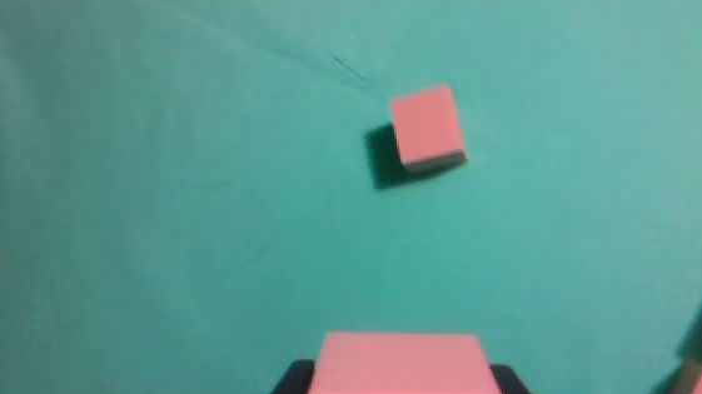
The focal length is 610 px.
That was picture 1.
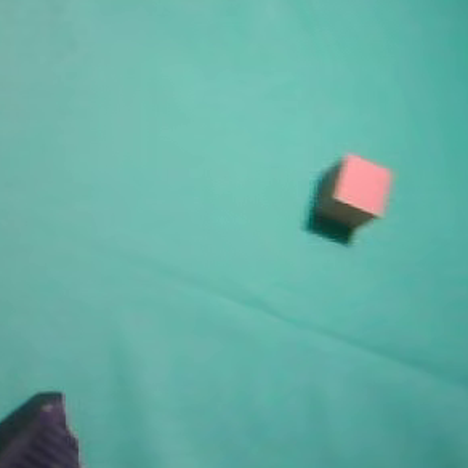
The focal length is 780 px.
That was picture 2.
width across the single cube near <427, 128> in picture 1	1.2 inches
